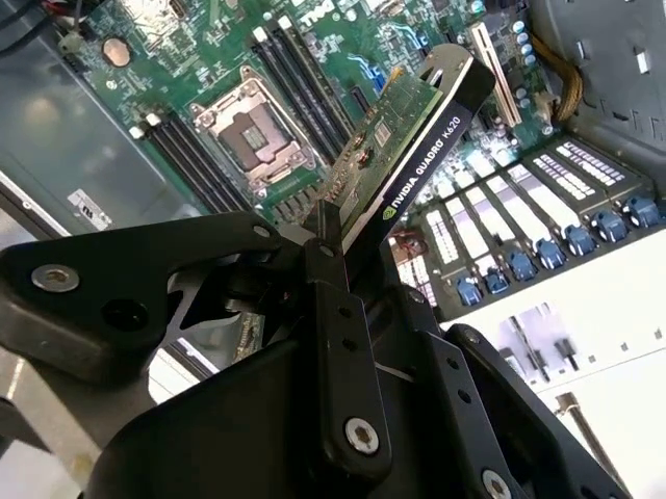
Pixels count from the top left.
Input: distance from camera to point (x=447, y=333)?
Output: 0.113 metres.
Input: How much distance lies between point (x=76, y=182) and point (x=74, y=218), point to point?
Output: 0.037 metres.
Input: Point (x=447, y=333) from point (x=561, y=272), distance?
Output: 0.185 metres.
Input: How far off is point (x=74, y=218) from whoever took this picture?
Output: 0.261 metres.
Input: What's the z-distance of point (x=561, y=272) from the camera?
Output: 0.259 metres.
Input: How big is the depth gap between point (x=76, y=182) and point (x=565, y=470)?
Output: 0.206 metres.
